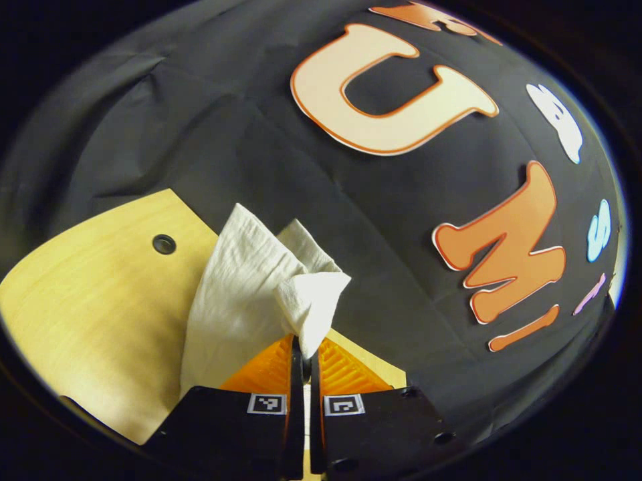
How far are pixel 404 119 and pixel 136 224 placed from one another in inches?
22.84

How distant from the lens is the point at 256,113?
34.7cm

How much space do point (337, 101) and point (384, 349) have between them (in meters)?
0.746

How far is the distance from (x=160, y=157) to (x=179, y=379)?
569 millimetres

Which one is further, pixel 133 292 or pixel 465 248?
pixel 465 248

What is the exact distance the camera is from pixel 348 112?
0.297 m

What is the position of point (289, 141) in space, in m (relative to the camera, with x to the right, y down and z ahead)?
(-0.056, -0.214, 0.366)

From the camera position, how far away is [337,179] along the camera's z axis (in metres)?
0.371

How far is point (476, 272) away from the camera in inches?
14.03

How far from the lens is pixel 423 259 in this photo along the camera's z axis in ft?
1.281

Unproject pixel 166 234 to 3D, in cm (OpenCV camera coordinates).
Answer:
(-36.1, -1.9, 40.6)

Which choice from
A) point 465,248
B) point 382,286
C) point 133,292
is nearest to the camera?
point 133,292

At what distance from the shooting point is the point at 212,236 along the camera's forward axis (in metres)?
0.526

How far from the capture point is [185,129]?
0.364m

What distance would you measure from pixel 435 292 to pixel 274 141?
50.1 cm

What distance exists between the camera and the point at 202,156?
16.58 inches

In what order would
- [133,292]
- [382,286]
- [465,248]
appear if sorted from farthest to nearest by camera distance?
1. [382,286]
2. [465,248]
3. [133,292]

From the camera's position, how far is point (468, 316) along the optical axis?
1.365 feet

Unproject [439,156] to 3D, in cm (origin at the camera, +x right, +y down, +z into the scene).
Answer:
(19.6, -15.5, 28.7)

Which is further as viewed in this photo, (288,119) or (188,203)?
(188,203)

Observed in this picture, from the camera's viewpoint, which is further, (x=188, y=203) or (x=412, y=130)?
(x=188, y=203)

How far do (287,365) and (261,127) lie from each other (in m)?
0.440

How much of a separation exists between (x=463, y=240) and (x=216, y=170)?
1.816 ft
